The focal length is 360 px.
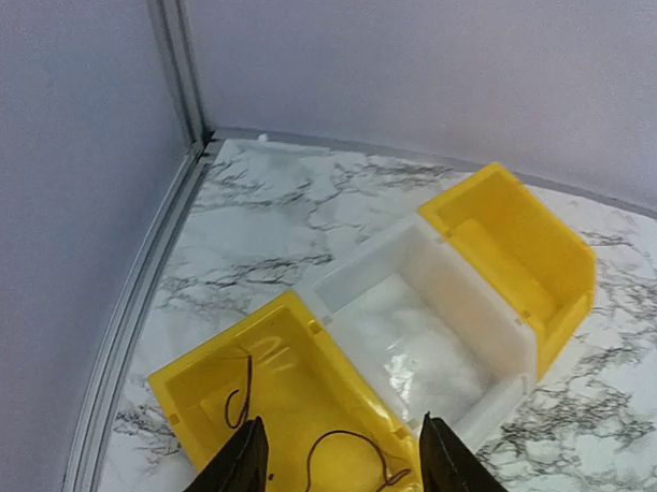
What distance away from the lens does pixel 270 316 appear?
24.2 centimetres

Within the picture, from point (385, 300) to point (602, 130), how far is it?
14.30 inches

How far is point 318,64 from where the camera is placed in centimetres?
38.3

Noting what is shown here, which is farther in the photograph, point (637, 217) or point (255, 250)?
point (637, 217)

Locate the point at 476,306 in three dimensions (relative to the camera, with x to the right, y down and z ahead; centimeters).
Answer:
(11.7, 4.8, 26.8)

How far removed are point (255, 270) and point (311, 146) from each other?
0.193m

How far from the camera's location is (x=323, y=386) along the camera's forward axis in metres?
0.284

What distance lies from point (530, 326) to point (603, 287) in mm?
207

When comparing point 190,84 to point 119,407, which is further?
point 190,84

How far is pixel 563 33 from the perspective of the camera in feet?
0.920

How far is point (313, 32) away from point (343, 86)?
7.7 centimetres

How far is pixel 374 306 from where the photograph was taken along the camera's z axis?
1.077ft

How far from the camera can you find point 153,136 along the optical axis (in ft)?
1.289

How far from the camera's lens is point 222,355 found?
23.8 cm

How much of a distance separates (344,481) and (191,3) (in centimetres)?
49.6

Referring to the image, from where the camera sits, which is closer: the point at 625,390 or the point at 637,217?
the point at 625,390

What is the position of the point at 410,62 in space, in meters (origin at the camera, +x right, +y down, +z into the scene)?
(0.089, -0.203, 0.359)

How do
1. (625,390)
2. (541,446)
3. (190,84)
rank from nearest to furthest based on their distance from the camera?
(541,446) < (625,390) < (190,84)

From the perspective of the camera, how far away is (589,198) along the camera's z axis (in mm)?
426

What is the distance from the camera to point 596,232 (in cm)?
39.1

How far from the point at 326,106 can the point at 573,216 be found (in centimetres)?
35.5

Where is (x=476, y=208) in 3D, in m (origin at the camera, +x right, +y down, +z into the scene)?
(0.161, -0.041, 0.370)

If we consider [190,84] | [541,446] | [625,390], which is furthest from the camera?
[190,84]
